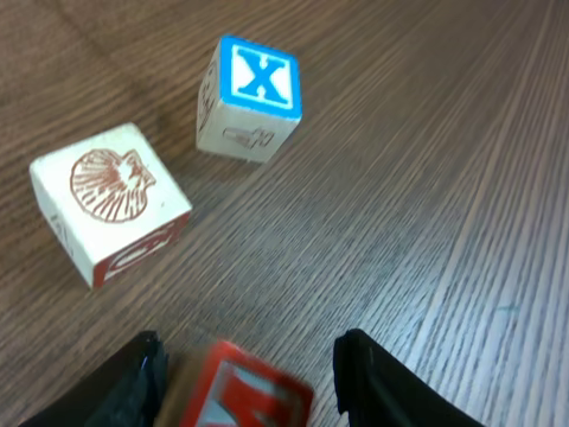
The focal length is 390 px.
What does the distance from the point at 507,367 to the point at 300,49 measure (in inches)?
6.89

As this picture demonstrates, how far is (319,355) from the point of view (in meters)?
0.135

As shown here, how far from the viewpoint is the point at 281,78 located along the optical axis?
136 millimetres

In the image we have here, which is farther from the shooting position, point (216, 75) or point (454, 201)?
point (454, 201)

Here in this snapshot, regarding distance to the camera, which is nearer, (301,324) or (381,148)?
(301,324)

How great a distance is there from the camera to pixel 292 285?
0.141 meters

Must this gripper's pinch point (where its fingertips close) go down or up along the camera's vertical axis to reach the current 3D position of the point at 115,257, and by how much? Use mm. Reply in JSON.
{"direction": "up", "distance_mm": 23}

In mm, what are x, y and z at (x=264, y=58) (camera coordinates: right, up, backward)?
(-7, 55, -136)

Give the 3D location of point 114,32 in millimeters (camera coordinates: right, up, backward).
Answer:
(-68, 72, -148)

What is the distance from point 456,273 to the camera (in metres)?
0.182

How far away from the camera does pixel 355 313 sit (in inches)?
5.84

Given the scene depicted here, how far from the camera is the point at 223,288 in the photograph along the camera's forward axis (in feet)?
0.422

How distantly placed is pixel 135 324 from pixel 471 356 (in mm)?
137

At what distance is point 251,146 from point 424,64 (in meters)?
0.152

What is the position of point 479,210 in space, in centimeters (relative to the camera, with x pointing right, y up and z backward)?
(10.1, 0.2, -20.7)

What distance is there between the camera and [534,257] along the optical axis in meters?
0.212

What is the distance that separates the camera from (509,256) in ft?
0.667

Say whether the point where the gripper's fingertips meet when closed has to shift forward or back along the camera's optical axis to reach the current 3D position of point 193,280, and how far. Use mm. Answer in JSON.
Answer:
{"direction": "forward", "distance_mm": 30}

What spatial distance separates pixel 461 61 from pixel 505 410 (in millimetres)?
208

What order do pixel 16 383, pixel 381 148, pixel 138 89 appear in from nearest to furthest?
pixel 16 383
pixel 138 89
pixel 381 148

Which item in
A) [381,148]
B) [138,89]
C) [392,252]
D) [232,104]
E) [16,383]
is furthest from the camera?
[381,148]

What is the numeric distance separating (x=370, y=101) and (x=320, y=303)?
0.369ft

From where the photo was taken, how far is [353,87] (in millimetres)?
201

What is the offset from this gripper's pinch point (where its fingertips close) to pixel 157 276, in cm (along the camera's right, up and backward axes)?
(-3.3, 1.4, -2.5)

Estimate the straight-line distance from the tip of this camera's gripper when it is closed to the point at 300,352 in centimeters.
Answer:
4.2

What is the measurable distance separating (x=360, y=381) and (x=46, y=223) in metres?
0.098

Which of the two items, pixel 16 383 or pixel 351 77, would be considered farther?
pixel 351 77
